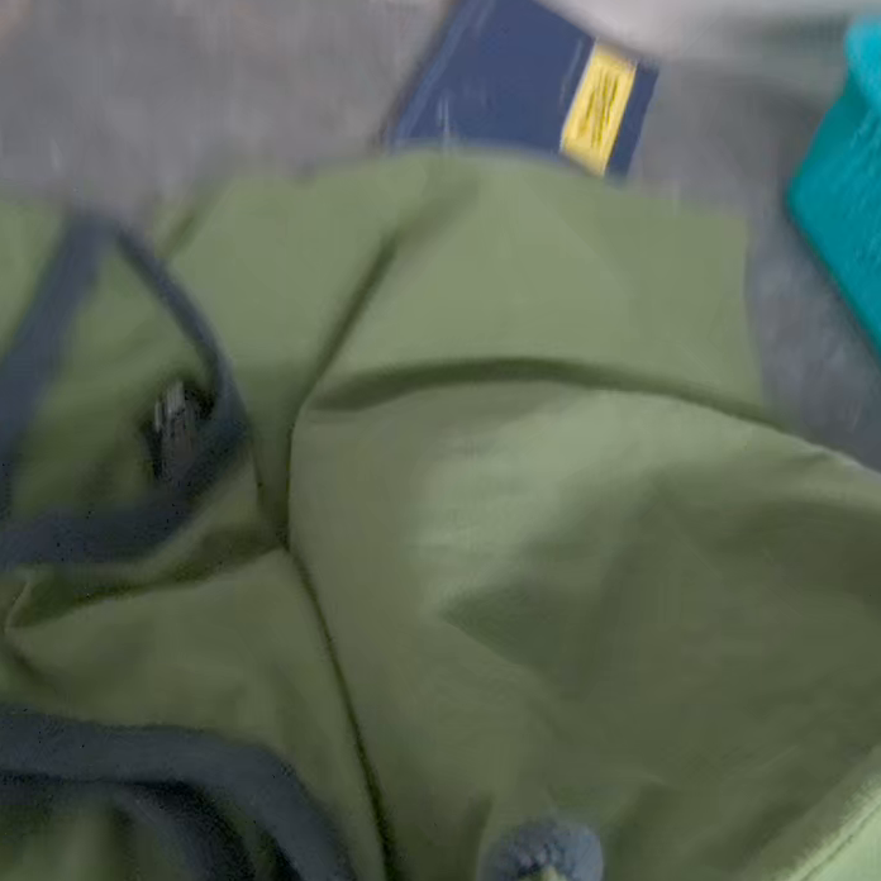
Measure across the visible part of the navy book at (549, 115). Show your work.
Actual size ≈ 13.1 cm
Edge pixels: (429, 52), (630, 158)
Size in pixels = √((630 − 429)² + (158 − 52)²) = 227 px
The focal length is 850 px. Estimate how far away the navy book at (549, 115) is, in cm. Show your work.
Distance = focal length × actual size / size in pixels = 850 × 13.1 / 227 = 49.1 cm
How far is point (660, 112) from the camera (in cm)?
57.6
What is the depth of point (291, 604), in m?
0.30
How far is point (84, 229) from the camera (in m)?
0.35
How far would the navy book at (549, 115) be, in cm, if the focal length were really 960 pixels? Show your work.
Distance = focal length × actual size / size in pixels = 960 × 13.1 / 227 = 55.4 cm
